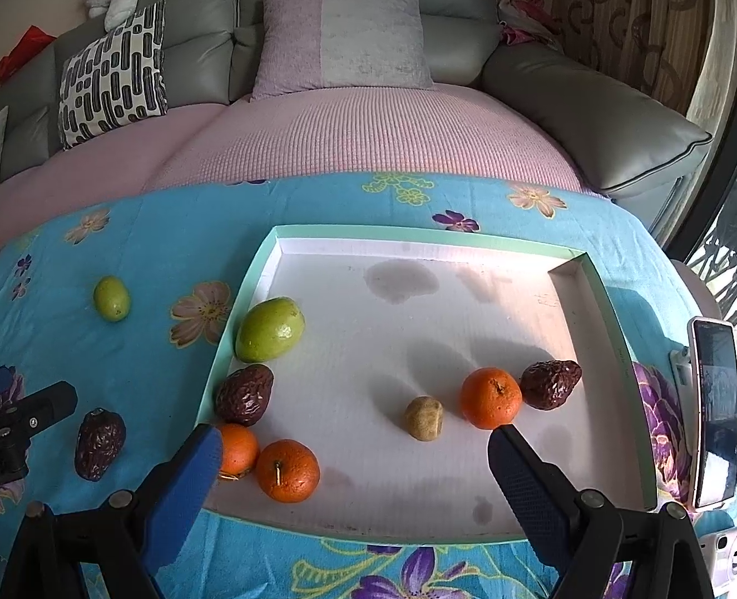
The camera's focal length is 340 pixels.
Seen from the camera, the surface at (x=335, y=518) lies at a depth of 16.7 cm.
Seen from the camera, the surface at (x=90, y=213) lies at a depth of 38.6 cm.
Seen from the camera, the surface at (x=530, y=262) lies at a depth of 29.2 cm.
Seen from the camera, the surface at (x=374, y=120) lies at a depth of 50.4 cm.
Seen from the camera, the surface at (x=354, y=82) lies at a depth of 64.3 cm.
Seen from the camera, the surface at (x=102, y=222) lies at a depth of 37.0 cm.
